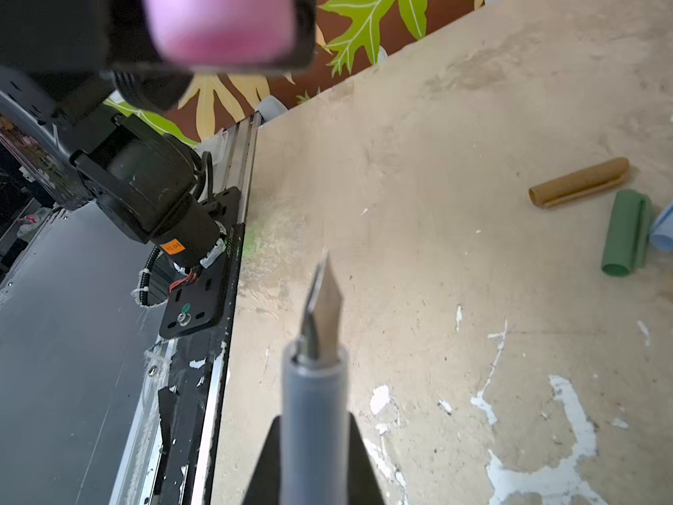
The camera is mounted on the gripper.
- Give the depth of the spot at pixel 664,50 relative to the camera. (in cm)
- The camera is 30 cm from the spot at pixel 664,50.
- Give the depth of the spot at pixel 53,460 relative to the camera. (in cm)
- The camera is 29 cm from the spot at pixel 53,460.
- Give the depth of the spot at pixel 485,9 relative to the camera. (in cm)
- The camera is 46 cm from the spot at pixel 485,9.
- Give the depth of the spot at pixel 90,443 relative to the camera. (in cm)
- The camera is 28 cm from the spot at pixel 90,443.
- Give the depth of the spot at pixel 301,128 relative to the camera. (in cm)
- The camera is 48 cm from the spot at pixel 301,128.
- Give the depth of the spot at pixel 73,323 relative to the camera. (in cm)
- The camera is 41 cm from the spot at pixel 73,323.
